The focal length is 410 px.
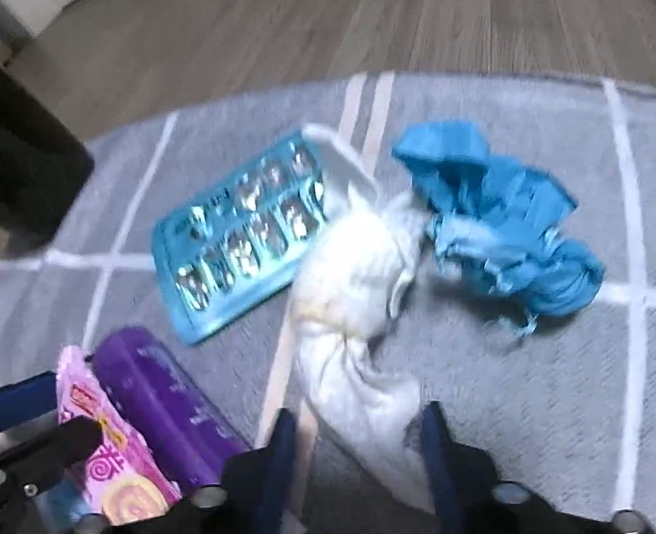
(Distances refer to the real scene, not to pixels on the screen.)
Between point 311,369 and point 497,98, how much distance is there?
150 millimetres

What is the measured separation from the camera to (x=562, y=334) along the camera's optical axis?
0.407 feet

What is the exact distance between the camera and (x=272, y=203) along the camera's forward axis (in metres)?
0.174

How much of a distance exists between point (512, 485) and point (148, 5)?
4.772ft

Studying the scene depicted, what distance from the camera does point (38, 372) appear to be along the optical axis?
187 mm

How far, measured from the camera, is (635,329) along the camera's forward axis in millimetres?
115

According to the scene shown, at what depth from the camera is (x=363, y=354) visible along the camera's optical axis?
0.118 m

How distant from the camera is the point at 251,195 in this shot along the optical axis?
17.9cm

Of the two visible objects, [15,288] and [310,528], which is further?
[15,288]

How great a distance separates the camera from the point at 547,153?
0.153 metres

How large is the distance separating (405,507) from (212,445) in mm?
67

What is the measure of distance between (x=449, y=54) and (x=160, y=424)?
0.590 metres

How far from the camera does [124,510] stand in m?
0.112

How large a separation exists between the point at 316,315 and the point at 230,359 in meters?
0.057

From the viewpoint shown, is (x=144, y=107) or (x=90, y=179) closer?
(x=90, y=179)

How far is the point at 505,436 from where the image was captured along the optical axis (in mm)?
116

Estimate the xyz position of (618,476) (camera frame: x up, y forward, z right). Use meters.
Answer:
(-0.067, 0.097, 0.096)

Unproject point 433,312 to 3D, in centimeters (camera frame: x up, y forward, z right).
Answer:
(-1.6, 14.1, 3.7)

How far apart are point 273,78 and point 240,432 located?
587 millimetres

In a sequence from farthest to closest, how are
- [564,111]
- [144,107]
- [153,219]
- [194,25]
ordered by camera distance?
[194,25]
[144,107]
[153,219]
[564,111]

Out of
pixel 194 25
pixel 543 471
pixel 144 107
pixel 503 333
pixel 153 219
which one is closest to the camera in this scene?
pixel 543 471

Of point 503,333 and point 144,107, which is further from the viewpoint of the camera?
point 144,107

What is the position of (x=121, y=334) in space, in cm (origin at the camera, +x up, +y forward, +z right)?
(-2.4, 14.7, -8.3)
